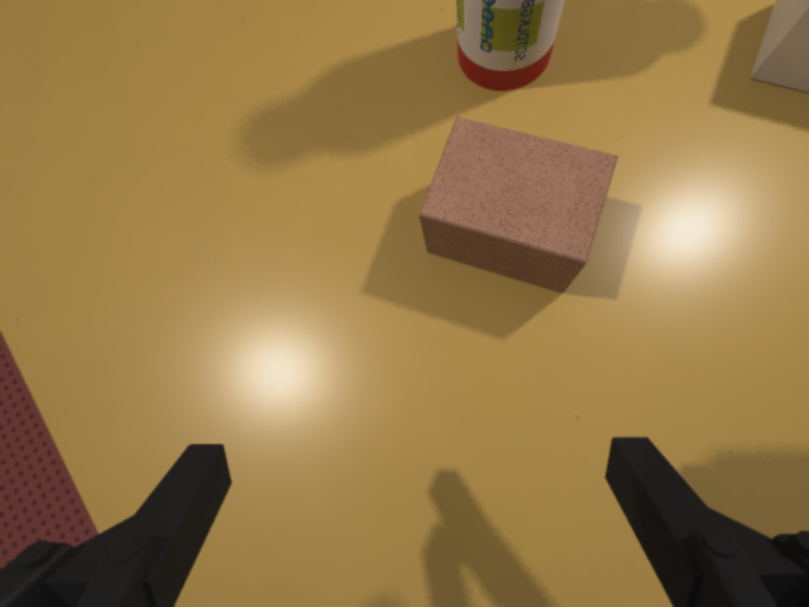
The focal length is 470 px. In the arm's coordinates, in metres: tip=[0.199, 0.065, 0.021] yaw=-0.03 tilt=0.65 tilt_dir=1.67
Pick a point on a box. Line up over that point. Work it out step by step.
Box: at (516, 204)
Spot straight below the gripper: (439, 442)
Offset right in the image ≈ 0.035 m
Offset up in the image ≈ 0.090 m
Image right, in the arm's axes = (cos(yaw), sin(yaw)) = (cos(-0.03), sin(-0.03)) = (1.000, -0.030)
Image up, in the arm's axes = (-sin(yaw), cos(yaw)) = (0.030, 1.000)
Move = offset right · image right + offset up · image up = 0.035 · (1.000, -0.030) + 0.090 · (0.030, 1.000) = (0.038, 0.089) m
New position = tip + move = (0.199, 0.065) + (0.038, 0.089) = (0.237, 0.154) m
Distance to move = √(0.038² + 0.089²) = 0.097 m
Lined up to begin with (within 0.02 m)? 0.097 ≥ 0.02, so no
